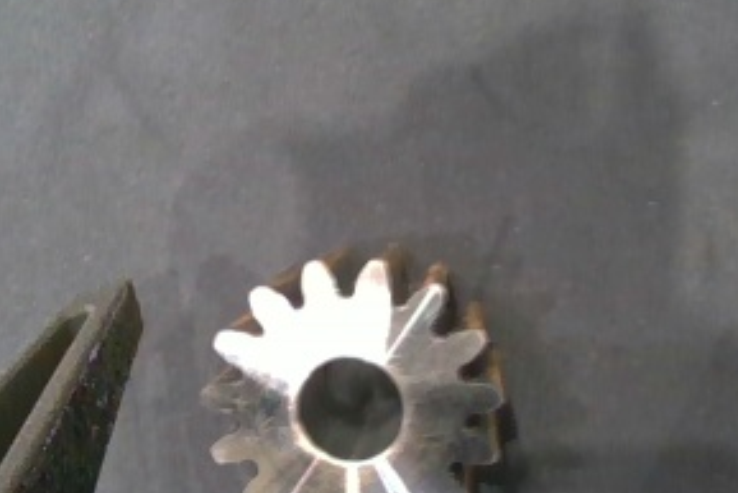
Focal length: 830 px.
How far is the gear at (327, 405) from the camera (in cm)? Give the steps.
Physical span ≈ 4.0 cm
Endpoints: (221, 410), (502, 399)
Apparent span = sqrt((502 - 221)^2 + (410 - 399)^2) = 281 px
Distance from the camera = focal length * physical span / apparent span = 830 * 4.0 / 281 = 11.8 cm
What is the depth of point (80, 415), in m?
0.10
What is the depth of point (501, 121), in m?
0.13
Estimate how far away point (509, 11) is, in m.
0.13
